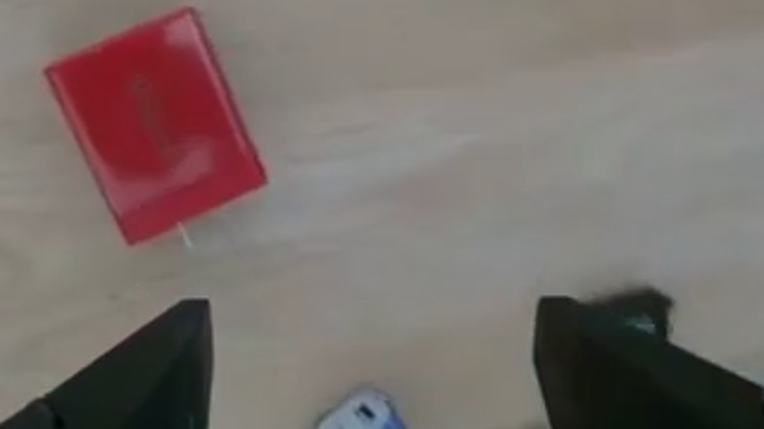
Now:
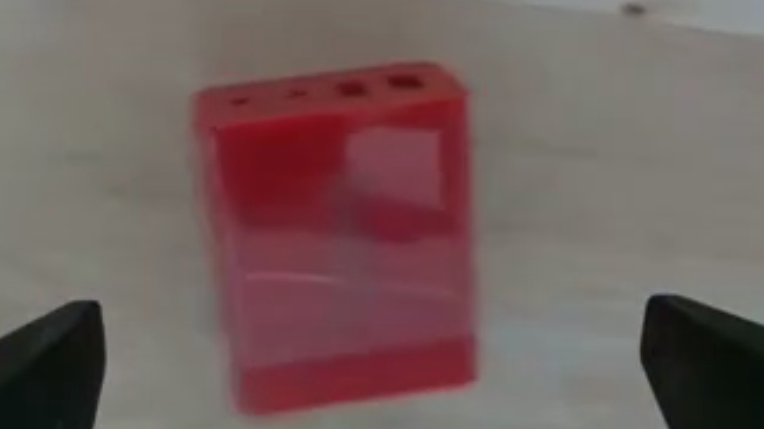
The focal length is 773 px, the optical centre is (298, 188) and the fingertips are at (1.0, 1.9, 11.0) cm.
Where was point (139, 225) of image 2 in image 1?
[32, 160]
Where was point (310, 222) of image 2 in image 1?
[129, 111]
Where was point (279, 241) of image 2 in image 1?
[115, 128]
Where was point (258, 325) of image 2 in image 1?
[119, 182]
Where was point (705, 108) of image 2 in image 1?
out of view
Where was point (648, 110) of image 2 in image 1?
[331, 4]
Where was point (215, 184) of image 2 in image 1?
[64, 106]
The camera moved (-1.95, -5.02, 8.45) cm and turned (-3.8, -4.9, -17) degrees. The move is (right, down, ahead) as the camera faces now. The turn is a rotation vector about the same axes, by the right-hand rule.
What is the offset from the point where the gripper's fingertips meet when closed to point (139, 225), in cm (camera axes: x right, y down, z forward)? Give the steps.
In image 1: (32, 160)
Lens distortion: small
Corrected for the turn = (32, 160) rotated by (3.8, 4.9, 17) degrees = (128, 45)
Parallax in y = 45 - 225 = -180 px
Pixels from centre = 45 - 188 = -143 px
Depth = (focal length * move down - pixels from centre * move ahead) / parallax = (773 * (-5.02) - (-143) * 8.45) / (-180) = (-3880.46 - (-1208.35)) / (-180) = -2672.11 / (-180) = 14.8 cm
Right of the camera = (x - centre x) * depth / focal length = (139 - 298) * 14.8 / 773 = -3.0 cm
Down from the camera = (y - centre y) * depth / focal length = (225 - 188) * 14.8 / 773 = 0.7 cm
From the fingertips = (right, down, depth) - fingertips = (-3.0, 0.7, 14.8) - (1.0, 1.9, 11.0) = (-4.0, -1.2, 3.8) cm
If I closed now, would that point be between the fingertips? no
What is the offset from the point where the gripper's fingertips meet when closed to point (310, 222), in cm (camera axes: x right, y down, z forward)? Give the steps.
In image 1: (129, 111)
Lens distortion: small
Corrected for the turn = (129, 111) rotated by (3.8, 4.9, 17) degrees = (232, 24)
Parallax in y = 24 - 222 = -198 px
Pixels from centre = 24 - 188 = -164 px
Depth = (focal length * move down - pixels from centre * move ahead) / parallax = (773 * (-5.02) - (-164) * 8.45) / (-198) = (-3880.46 - (-1385.8)) / (-198) = -2494.66 / (-198) = 12.6 cm
Right of the camera = (x - centre x) * depth / focal length = (310 - 298) * 12.6 / 773 = 0.2 cm
Down from the camera = (y - centre y) * depth / focal length = (222 - 188) * 12.6 / 773 = 0.6 cm
From the fingertips = (right, down, depth) - fingertips = (0.2, 0.6, 12.6) - (1.0, 1.9, 11.0) = (-0.8, -1.3, 1.6) cm
If I closed now, would that point be between the fingertips? no
